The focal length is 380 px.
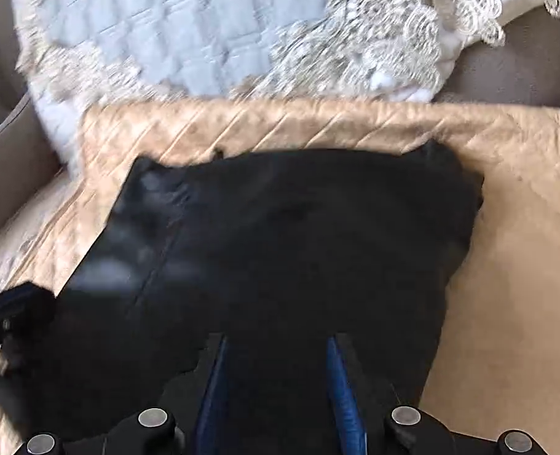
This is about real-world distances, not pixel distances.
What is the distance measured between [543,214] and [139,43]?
414 mm

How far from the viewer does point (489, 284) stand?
196 millimetres

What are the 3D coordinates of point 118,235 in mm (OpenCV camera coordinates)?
(-98, 4, 216)

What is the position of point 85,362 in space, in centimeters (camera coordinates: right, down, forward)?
(-10.8, 7.4, 18.0)

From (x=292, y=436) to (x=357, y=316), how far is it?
0.058 metres

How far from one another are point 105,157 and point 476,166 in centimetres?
37.2

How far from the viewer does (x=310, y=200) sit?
0.190m

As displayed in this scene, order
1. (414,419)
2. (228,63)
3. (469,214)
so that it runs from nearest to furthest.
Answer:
1. (414,419)
2. (469,214)
3. (228,63)

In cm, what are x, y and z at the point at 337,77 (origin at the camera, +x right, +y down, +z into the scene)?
(4.6, -12.2, 29.0)

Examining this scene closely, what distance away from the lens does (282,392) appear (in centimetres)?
13.9

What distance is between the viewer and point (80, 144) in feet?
1.293

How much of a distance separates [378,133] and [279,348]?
20.5 centimetres

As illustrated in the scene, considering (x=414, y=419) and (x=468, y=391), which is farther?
(x=468, y=391)

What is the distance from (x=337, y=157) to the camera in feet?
0.698

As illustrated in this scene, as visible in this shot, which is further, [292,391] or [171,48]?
[171,48]

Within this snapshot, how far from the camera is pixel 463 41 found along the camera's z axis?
9.10 inches

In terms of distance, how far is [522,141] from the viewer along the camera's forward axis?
24.4cm

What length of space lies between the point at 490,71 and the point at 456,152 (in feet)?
0.237

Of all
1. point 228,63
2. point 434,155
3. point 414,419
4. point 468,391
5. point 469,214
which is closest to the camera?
point 414,419

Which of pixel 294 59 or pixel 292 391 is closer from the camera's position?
pixel 292 391

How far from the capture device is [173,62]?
0.353 m

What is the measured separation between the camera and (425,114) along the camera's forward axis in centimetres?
27.0

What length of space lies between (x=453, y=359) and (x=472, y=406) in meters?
0.028
